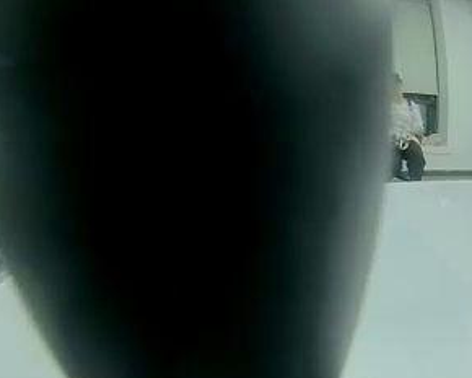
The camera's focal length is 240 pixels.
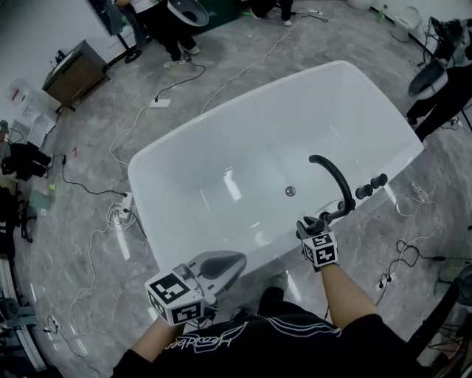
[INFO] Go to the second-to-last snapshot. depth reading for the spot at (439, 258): 600 mm.
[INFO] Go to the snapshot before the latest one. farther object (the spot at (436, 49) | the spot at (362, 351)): The spot at (436, 49).
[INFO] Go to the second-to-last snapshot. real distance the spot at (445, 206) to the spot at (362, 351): 512 mm.
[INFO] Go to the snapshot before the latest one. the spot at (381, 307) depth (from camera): 619 mm.
